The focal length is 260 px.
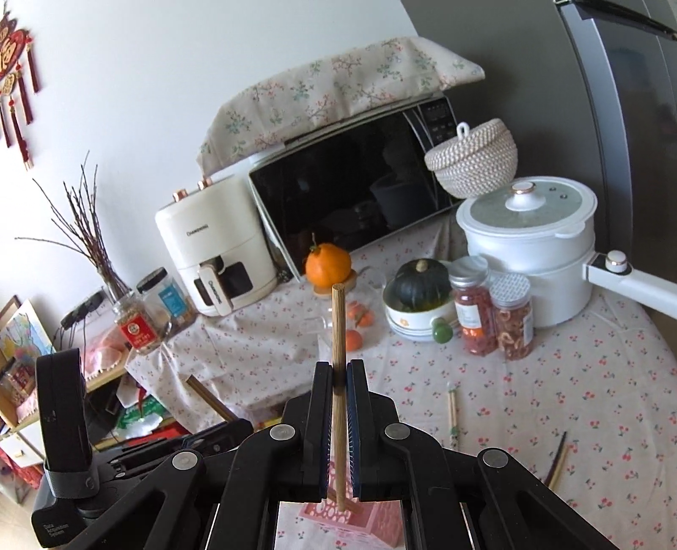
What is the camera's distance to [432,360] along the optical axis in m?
0.480

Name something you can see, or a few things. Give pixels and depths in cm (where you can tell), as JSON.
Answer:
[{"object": "pink perforated holder", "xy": [380, 525], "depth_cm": 22.9}, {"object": "pale wooden stick", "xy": [338, 330]}]

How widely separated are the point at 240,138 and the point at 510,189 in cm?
47.9

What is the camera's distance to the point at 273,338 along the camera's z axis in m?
0.726

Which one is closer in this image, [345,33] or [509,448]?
[509,448]

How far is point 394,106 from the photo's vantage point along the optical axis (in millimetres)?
549

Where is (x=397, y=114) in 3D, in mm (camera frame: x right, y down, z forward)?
(115, -342, 557)

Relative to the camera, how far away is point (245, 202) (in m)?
0.678

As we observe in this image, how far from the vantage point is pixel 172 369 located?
691mm

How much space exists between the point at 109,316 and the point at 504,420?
1131mm

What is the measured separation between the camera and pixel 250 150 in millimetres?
491

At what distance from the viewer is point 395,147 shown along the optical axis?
1.940 feet

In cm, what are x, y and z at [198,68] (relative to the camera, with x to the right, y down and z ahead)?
(-40.8, -62.0, 67.6)

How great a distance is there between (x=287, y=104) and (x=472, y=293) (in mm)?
447

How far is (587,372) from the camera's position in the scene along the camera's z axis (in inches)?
12.61

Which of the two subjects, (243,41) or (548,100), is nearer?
(548,100)

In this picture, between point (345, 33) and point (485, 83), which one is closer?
point (485, 83)

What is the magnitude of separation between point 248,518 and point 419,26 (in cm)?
109.7
